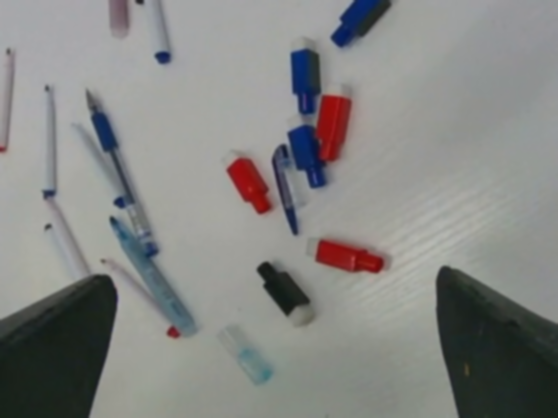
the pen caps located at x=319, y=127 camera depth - 11 inches
